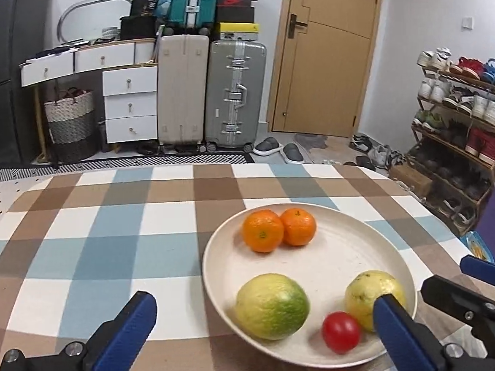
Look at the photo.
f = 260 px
1. Which of the two, the red tomato located at (341, 331) or the cream plate located at (356, 250), is further from the camera?
cream plate
2. Which of the two, the checked tablecloth located at (103, 242) or the yellow fruit located at (369, 292), is further from the camera?
checked tablecloth
3. Width of the green-yellow fruit located at (272, 306) please. I need it in cm. Leave out the unit.
6.2
4. Please tell me the depth of the green-yellow fruit located at (272, 306) as seen from the camera. I need it in cm. Leave out the unit.
19.4
